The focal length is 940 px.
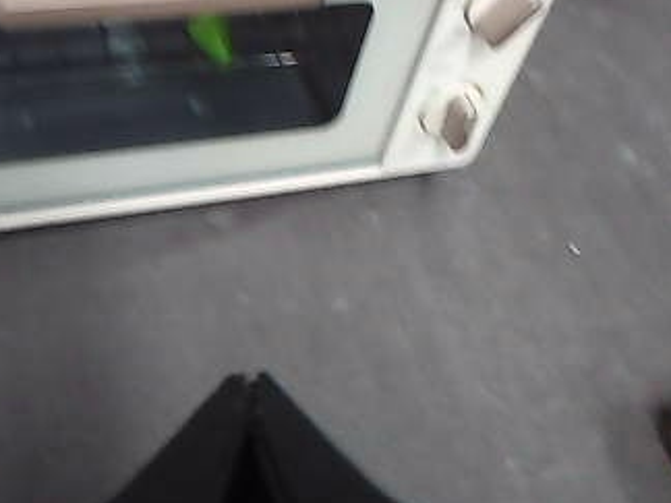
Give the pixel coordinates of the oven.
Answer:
(131, 30)

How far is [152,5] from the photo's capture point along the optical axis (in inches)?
13.99

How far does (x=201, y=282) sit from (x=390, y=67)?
0.508ft

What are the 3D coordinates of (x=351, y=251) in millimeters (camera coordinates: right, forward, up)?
(9, 552, 0)

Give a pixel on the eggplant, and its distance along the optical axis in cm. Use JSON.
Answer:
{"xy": [214, 38], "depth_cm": 44.5}

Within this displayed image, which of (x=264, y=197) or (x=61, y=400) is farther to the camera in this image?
(x=264, y=197)

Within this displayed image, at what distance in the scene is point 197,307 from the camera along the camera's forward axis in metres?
0.51

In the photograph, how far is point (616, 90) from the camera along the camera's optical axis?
697mm

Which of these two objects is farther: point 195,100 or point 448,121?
point 448,121

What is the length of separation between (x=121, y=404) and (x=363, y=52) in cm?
21.3

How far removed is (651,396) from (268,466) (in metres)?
0.47

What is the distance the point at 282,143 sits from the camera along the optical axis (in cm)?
50.6

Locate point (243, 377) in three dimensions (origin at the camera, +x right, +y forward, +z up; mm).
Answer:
(-16, 162, -22)

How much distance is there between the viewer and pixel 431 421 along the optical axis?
0.50 meters

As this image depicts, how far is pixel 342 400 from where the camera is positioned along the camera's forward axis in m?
0.49

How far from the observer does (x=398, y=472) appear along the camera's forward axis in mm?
474

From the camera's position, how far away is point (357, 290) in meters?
0.54

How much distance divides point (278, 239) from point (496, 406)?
0.15 m

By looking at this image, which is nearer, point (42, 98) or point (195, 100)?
point (42, 98)
